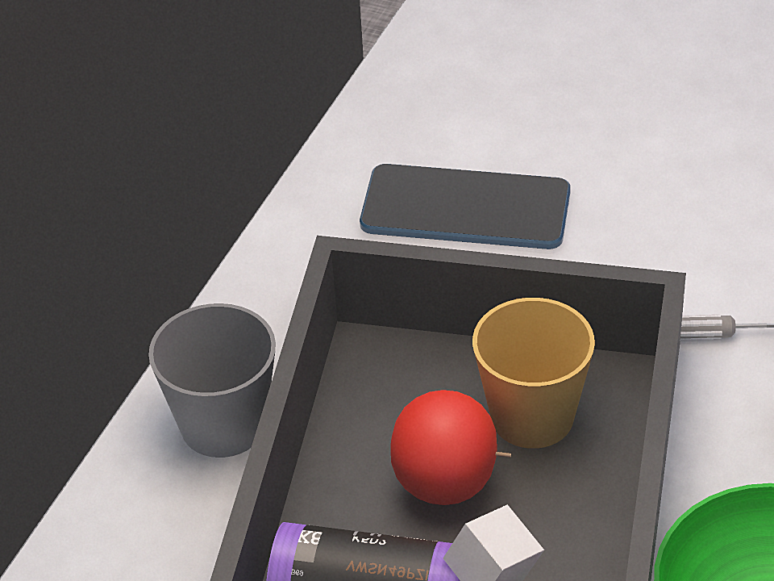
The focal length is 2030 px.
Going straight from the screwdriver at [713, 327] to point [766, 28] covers 0.37 m.
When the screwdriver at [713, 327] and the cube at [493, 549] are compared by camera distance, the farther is the screwdriver.
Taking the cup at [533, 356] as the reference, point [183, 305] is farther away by 0.73 m.
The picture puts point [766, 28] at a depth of 1.70 m.
